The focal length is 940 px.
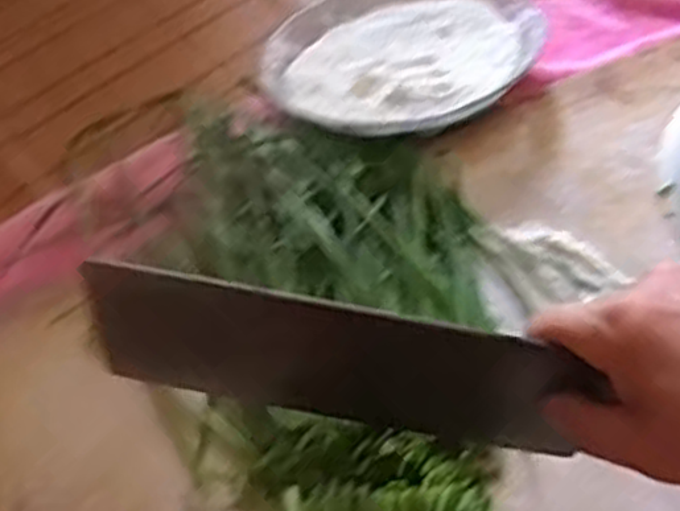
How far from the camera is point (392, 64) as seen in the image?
62.1cm

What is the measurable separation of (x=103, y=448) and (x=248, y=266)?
12.0cm

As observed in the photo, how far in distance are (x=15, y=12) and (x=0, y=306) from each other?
10.95 inches

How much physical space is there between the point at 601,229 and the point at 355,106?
0.542 ft

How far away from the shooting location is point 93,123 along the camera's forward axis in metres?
0.650

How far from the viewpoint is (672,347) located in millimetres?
303

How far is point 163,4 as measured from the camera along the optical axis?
0.735 m

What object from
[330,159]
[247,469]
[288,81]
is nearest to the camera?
[247,469]

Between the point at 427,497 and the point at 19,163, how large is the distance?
0.379 m

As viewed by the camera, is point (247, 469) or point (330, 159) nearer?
point (247, 469)

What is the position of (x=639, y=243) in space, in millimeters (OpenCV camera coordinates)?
(169, -7, 525)

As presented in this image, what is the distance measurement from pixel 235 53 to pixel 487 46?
19.1 centimetres

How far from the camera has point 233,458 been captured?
474 mm

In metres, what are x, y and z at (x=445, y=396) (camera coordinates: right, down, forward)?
(0.044, 0.058, 0.385)

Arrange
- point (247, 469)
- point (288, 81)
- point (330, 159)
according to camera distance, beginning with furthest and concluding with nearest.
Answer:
1. point (288, 81)
2. point (330, 159)
3. point (247, 469)

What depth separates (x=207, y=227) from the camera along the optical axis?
53.9 cm

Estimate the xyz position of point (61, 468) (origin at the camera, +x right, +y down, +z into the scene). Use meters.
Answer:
(-0.140, 0.107, 0.478)

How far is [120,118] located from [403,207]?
0.774 feet

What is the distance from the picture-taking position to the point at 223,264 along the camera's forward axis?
52.0 centimetres

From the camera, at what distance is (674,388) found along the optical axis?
0.305 metres

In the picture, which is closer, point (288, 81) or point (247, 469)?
point (247, 469)

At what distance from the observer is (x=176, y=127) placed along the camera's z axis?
2.074 feet

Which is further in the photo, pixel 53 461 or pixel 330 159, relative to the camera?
pixel 330 159
